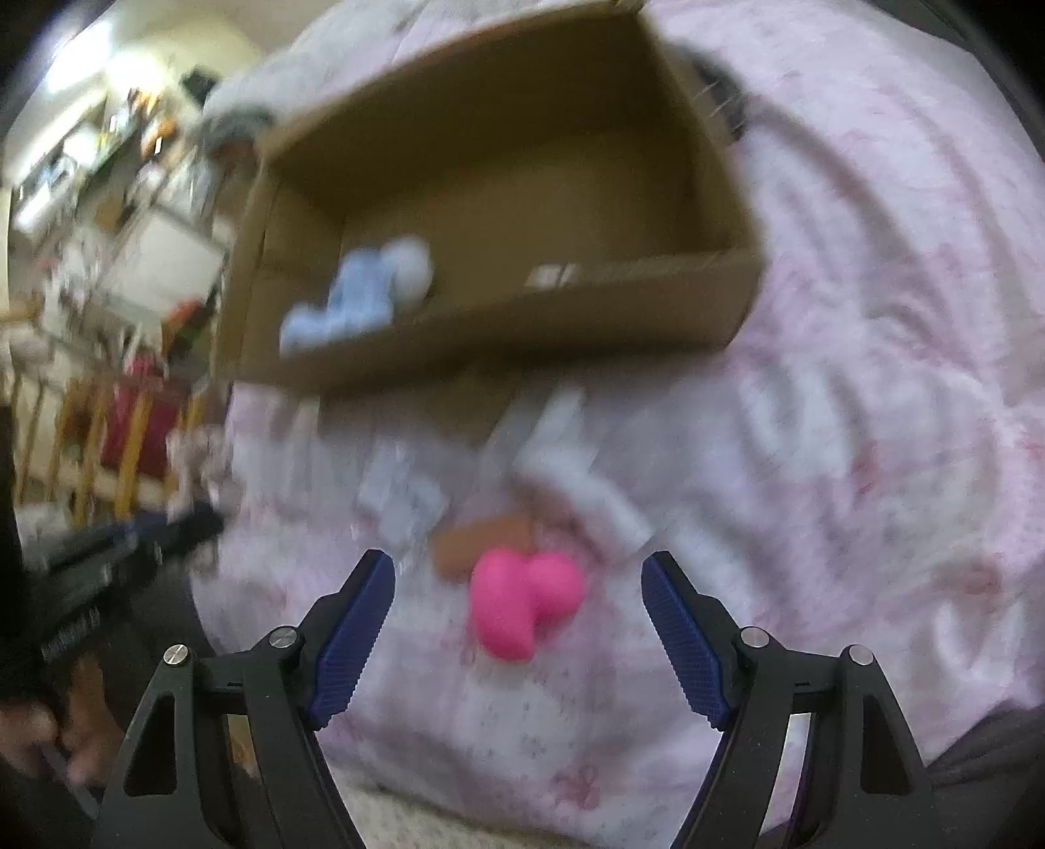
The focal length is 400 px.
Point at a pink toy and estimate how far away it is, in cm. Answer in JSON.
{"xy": [516, 593], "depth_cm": 13.6}
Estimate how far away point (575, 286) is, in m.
0.12
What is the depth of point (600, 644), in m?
0.15
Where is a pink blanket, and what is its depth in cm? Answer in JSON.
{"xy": [843, 475], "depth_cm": 12.4}
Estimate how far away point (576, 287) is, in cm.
11.7
